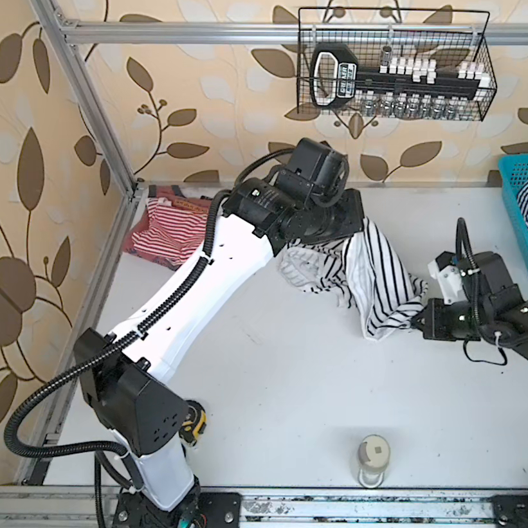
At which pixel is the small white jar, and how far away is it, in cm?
(374, 451), 72.2 cm
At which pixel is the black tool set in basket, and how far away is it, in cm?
(390, 83), 85.1 cm
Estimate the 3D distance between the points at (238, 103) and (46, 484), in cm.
81.7
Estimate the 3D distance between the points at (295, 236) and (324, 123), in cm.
63.6
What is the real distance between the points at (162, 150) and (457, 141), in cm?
73.3
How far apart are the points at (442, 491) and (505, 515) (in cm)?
10.1
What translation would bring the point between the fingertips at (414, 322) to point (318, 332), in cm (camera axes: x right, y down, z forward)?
-17.7, 4.2, 10.9
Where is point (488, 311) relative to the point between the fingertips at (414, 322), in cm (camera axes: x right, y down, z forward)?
6.6, -5.3, -20.0
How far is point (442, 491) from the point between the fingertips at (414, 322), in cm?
27.8
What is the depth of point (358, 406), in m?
0.897
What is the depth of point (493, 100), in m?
0.864
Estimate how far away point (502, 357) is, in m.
0.710
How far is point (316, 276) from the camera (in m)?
1.031
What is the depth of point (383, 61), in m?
0.824
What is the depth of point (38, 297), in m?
0.900
